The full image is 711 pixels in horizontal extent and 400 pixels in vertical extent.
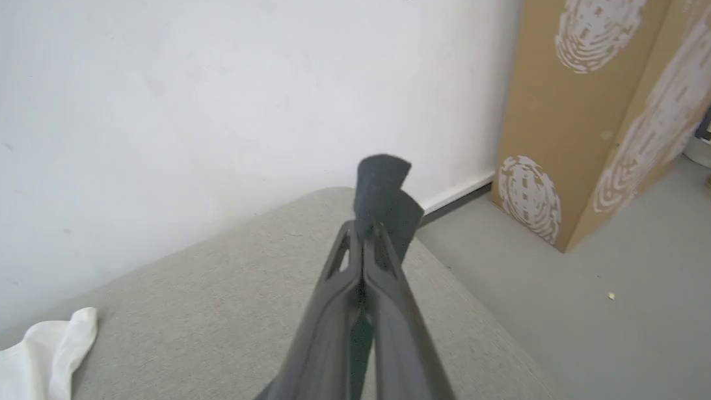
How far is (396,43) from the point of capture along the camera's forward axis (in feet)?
1.857

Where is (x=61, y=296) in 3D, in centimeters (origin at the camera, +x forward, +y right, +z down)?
(55.7, -51.3, 16.8)

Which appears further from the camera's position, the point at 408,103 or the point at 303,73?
the point at 408,103

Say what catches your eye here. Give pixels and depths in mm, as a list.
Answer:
- grey floor (600, 320): 623 mm

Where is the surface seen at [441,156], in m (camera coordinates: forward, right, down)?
(0.787, 0.210, -0.108)

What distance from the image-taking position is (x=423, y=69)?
24.48 inches

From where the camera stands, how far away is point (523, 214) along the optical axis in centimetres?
81.4

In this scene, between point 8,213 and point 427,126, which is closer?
point 8,213

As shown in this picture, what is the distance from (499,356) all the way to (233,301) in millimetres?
295

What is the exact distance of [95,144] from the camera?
0.453 meters

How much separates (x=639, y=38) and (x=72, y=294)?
1.016 m

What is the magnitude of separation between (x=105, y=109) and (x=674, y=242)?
1130mm

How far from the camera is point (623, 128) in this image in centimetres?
52.9

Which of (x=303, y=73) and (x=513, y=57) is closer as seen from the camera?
(x=303, y=73)

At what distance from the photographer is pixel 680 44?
475 mm

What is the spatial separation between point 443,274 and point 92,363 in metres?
0.411

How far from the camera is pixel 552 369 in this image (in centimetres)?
57.4

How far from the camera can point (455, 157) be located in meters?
0.809
